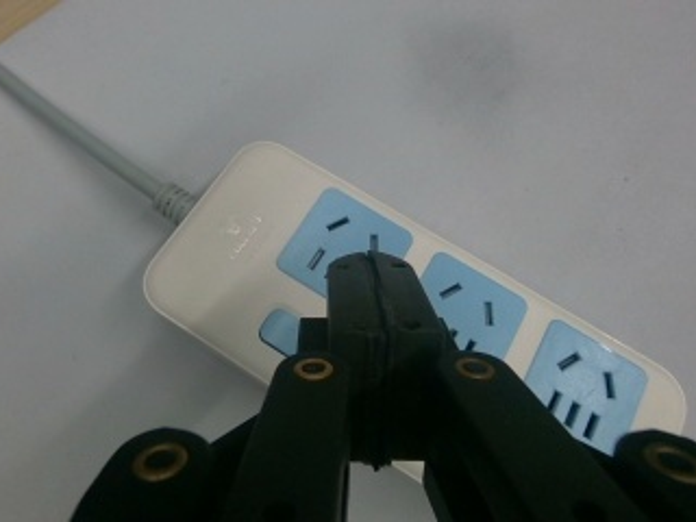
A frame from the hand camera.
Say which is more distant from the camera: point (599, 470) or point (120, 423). Looks like point (120, 423).
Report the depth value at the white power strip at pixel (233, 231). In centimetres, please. Its depth is about 15.1 cm.
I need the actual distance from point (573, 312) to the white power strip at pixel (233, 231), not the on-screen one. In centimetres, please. Estimated: 13.2 cm.
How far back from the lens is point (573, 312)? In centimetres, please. I'd estimate 18.7 cm.
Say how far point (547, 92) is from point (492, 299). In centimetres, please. approx 11.9 cm
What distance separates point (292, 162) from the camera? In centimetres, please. 16.1 cm, roughly.
